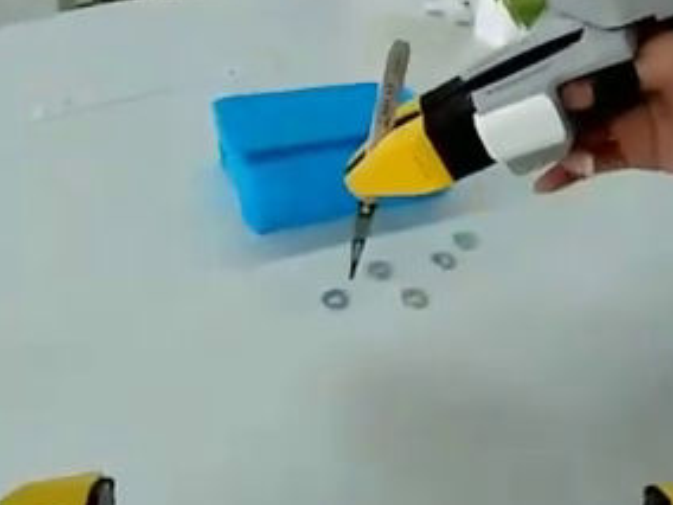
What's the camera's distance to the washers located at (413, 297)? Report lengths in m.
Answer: 0.307 meters.
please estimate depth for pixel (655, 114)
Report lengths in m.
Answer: 0.186 meters.
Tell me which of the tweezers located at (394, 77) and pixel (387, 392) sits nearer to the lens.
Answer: The tweezers located at (394, 77).
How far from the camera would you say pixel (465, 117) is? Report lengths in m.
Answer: 0.186 meters.
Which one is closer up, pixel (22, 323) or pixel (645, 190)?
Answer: Pixel (22, 323).
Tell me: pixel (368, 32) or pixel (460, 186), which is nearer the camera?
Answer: Pixel (460, 186).
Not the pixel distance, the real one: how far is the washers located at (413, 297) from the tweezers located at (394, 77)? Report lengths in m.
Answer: 0.144 meters.
